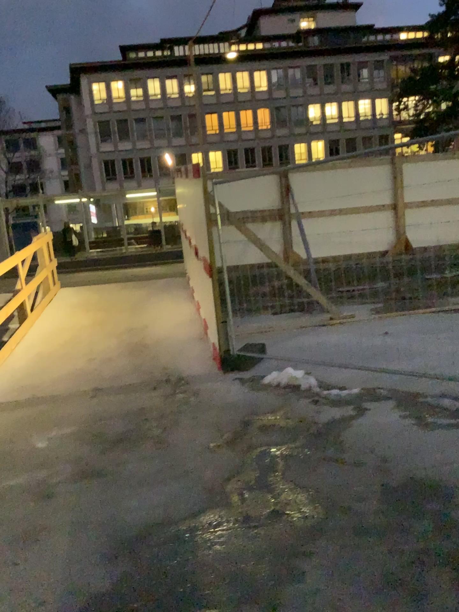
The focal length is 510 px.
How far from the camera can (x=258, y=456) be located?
331 centimetres

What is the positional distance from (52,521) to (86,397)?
7.06 ft

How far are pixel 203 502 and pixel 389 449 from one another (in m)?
1.23

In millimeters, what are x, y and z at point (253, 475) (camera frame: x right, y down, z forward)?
(151, 1065, 3055)

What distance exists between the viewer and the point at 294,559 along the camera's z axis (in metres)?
2.26

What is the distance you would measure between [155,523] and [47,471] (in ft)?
3.61

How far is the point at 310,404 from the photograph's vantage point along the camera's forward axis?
13.6 feet

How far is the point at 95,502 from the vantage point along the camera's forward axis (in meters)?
2.92

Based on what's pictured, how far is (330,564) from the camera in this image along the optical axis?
7.23ft

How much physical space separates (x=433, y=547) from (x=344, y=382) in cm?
231

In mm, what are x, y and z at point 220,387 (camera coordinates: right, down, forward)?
(-80, 827, 4754)

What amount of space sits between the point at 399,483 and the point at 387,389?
151 centimetres

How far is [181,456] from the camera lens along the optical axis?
342cm

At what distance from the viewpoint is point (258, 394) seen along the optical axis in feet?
14.7

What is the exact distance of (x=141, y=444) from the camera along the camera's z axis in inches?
144

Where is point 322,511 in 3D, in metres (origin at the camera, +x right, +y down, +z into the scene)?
(0.48, 1.09, 2.60)

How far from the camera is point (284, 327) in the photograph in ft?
16.3
